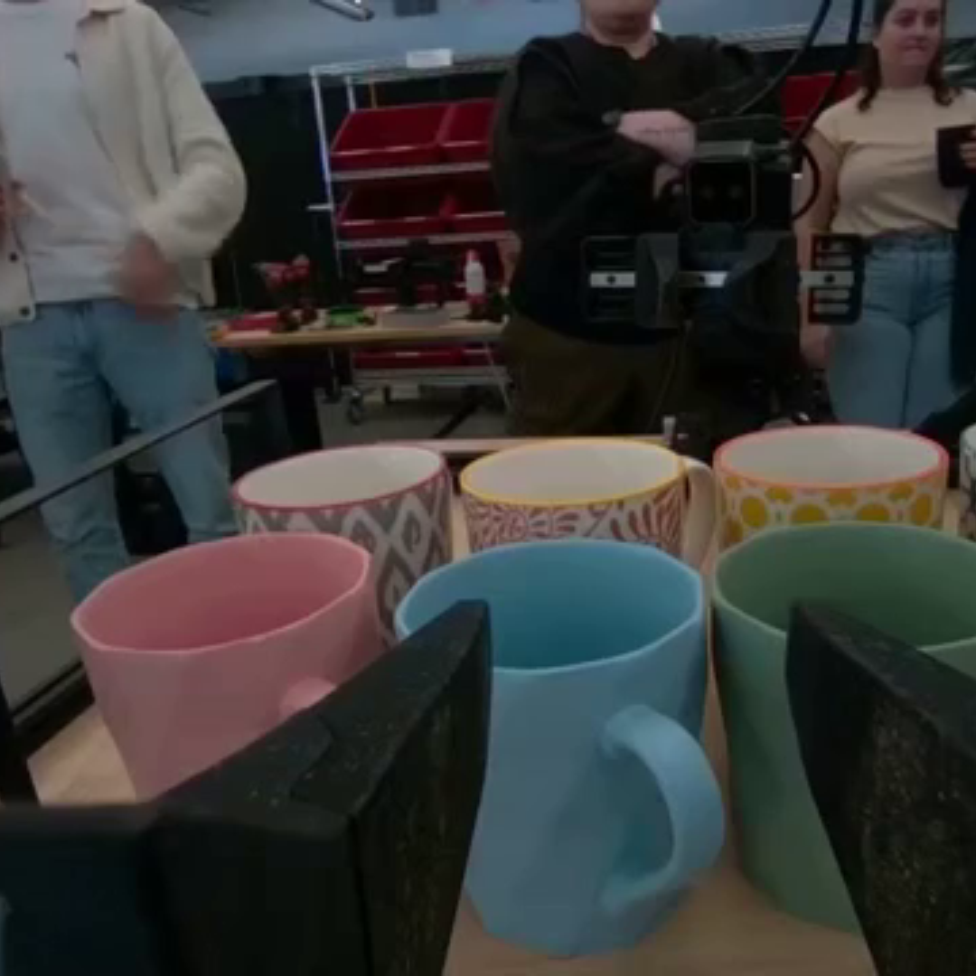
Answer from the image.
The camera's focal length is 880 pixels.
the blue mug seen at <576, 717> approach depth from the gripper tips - 3.6 inches
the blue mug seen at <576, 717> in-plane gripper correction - 0.4 inches left; 2.8 inches down
